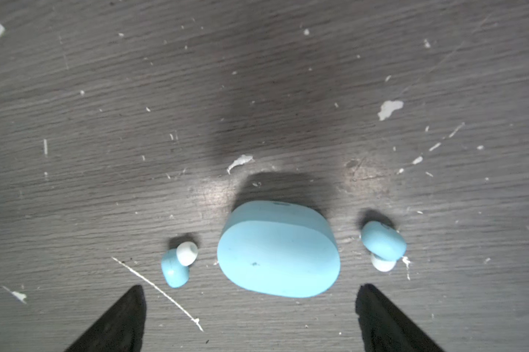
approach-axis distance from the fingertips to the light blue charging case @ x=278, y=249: 2.1 centimetres.
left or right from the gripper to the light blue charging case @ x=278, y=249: Right.
